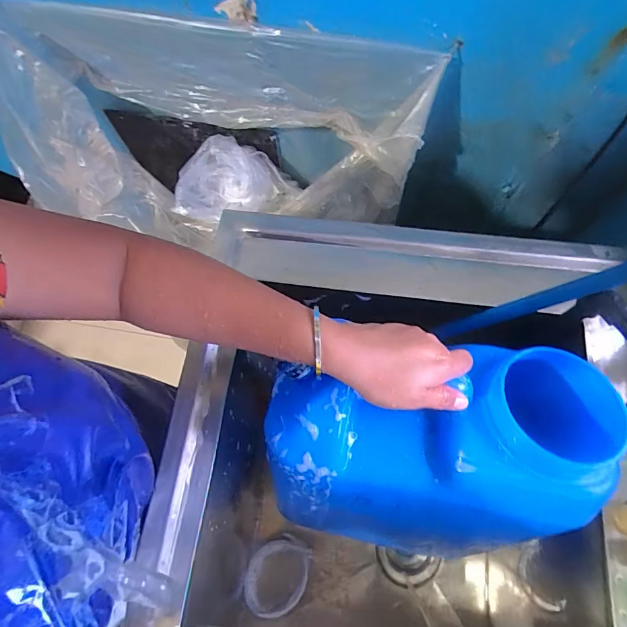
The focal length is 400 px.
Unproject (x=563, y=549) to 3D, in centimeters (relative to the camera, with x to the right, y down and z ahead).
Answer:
(41.5, 39.0, 67.2)

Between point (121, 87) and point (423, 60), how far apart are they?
0.477m

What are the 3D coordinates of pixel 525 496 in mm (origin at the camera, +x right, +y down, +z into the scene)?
(182, 156, 346)

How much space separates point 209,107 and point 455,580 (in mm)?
913

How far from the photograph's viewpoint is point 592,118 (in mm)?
525

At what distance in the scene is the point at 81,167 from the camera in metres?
0.619

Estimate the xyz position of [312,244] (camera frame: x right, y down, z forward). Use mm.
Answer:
(0, -96, 553)

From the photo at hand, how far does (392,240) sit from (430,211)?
274mm

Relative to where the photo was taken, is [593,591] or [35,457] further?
[593,591]

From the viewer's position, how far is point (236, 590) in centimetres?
74.3

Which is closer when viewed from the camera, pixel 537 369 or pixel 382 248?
pixel 537 369

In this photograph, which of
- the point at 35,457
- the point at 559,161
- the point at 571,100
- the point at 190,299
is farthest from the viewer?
the point at 559,161

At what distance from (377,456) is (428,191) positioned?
1.736 ft

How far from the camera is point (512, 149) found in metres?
0.617

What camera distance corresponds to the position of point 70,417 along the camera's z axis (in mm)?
288

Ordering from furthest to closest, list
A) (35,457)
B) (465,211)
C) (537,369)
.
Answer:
(465,211) → (537,369) → (35,457)

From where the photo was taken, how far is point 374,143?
1.841 feet

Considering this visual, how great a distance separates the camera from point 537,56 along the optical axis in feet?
1.544

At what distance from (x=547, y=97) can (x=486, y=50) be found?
0.114m

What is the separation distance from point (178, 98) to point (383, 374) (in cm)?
57.7

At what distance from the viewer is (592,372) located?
0.362 m

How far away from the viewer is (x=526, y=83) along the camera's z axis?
1.682ft

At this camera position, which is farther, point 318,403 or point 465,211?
point 465,211
